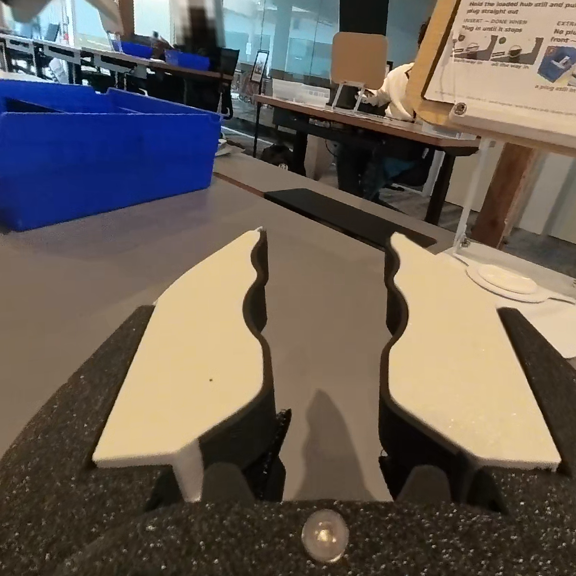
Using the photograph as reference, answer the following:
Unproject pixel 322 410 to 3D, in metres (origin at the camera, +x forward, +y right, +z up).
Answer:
(0.222, 0.021, -0.068)

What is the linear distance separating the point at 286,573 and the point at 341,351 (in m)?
0.229

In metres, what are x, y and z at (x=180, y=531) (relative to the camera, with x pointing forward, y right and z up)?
(0.052, -0.013, -0.030)

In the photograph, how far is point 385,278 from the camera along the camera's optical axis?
0.373 feet

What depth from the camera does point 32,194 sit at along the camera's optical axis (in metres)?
0.361

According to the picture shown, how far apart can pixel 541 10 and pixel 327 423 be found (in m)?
0.405

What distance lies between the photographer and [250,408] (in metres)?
0.071

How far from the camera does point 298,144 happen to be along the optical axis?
2521mm

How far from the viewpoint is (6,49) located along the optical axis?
4.991 m

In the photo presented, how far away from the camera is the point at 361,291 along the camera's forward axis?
0.355 meters

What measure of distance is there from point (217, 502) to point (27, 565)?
0.92 inches

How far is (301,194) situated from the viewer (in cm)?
61.6

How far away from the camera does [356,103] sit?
197.3cm

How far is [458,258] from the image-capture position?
44.7cm

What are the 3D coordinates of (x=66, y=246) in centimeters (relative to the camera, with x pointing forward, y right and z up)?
(35.8, -18.8, 3.7)
